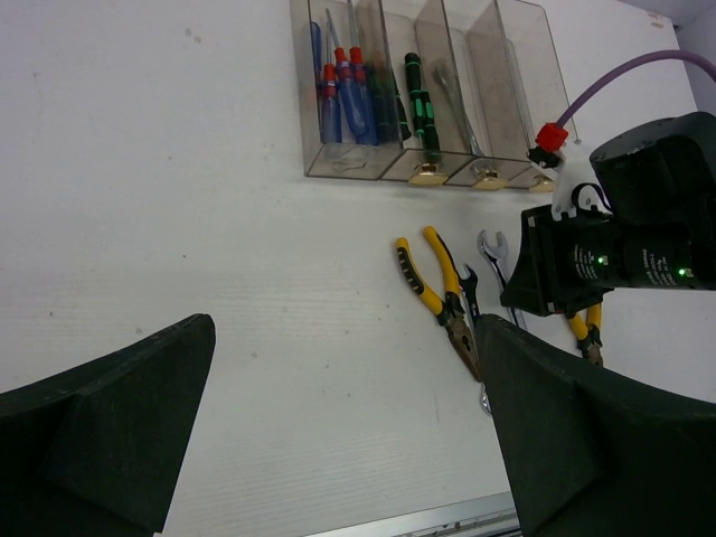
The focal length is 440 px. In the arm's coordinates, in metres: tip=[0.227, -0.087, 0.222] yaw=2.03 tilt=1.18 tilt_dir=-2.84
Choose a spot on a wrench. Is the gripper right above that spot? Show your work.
Wrench: at (443, 79)
Where the gripper would land: (254, 364)
Offset right in the image ≈ 0.189 m
Offset up in the image ≈ 0.321 m
Image right, in the arm's axes = (cos(yaw), sin(yaw)) = (cos(2.03), sin(2.03)) = (-0.443, 0.896)
Image up, in the arm's axes = (-sin(yaw), cos(yaw)) = (-0.896, -0.443)
Move = offset right × image right + offset up × image up = 0.189 × (-0.443, 0.896) + 0.321 × (-0.896, -0.443) = (-0.371, 0.027) m
New position = tip + move = (0.227, -0.087) + (-0.371, 0.027) = (-0.144, -0.060) m
Distance to move = √((-0.371)² + 0.027²) = 0.372 m
Lined up (within 0.02 m)? 0.372 ≥ 0.02, so no
